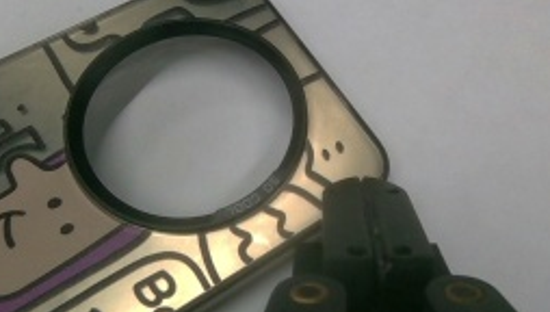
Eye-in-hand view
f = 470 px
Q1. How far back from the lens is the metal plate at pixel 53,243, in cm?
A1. 11.0 centimeters

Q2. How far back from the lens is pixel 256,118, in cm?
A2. 13.1 centimeters

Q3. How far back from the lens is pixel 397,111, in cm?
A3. 13.0 centimeters

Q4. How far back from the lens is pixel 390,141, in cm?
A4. 12.6 centimeters

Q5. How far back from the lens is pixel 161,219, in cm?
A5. 11.3 centimeters

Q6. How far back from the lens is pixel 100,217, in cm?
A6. 11.3 centimeters

